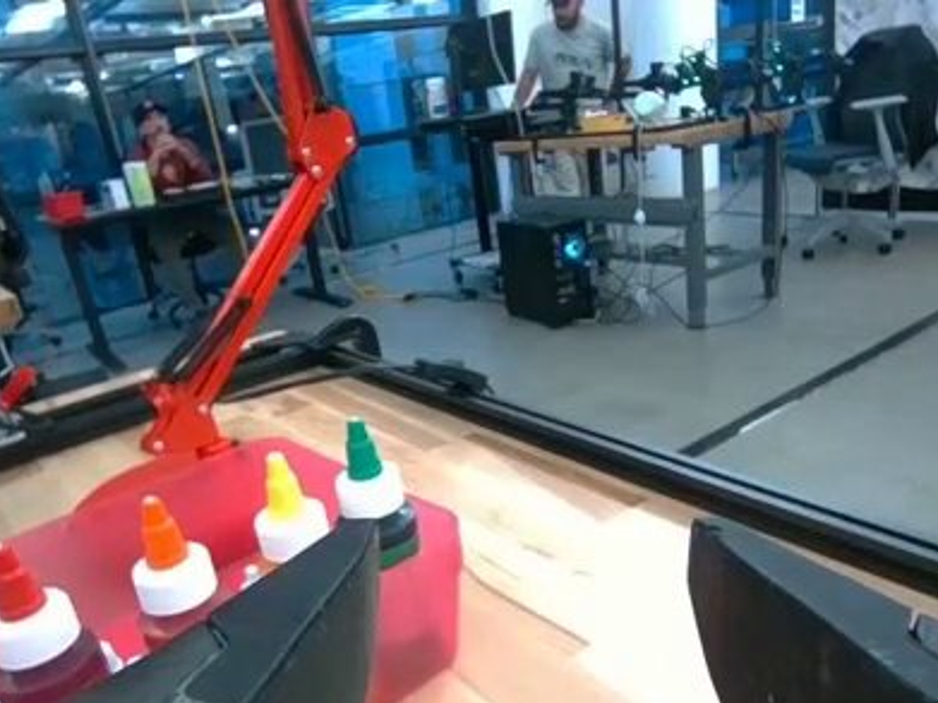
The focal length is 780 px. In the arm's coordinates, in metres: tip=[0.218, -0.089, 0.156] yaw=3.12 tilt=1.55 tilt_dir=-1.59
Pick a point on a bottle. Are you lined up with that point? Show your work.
Bottle: at (44, 649)
Spot straight below the gripper: below the picture
Gap right in the picture ≈ -0.169 m
Gap up in the picture ≈ 0.115 m
Picture right, in the arm's axes = (cos(yaw), sin(yaw)) = (cos(3.12), sin(3.12)) = (-1.000, 0.022)
Picture up, in the arm's axes = (-sin(yaw), cos(yaw)) = (-0.022, -1.000)
Move = gap right * picture right + gap up * picture up = -0.169 * (-1.000, 0.022) + 0.115 * (-0.022, -1.000) = (0.166, -0.119) m
Target = tip + move = (0.218, -0.089) + (0.166, -0.119) = (0.384, -0.208) m
Length of the move = sqrt(0.166^2 + (-0.119)^2) = 0.204 m
Lined up (within 0.02 m)? 0.204 >= 0.02, so no
